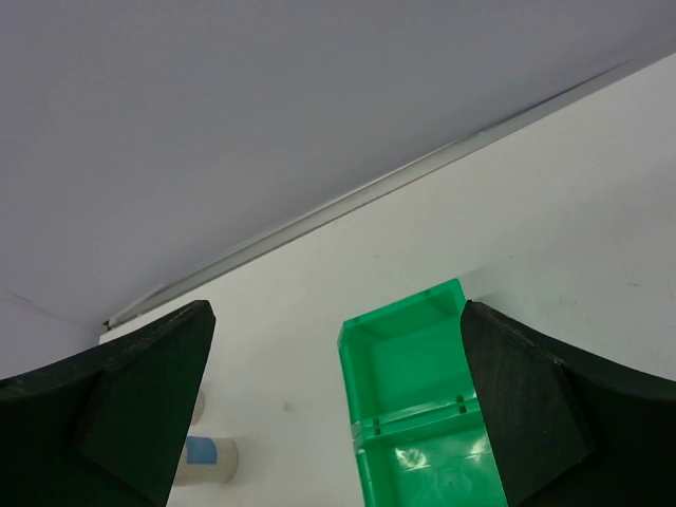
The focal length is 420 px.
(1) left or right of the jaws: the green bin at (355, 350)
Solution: right
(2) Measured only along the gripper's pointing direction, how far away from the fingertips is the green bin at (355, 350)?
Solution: approx. 6.5 inches
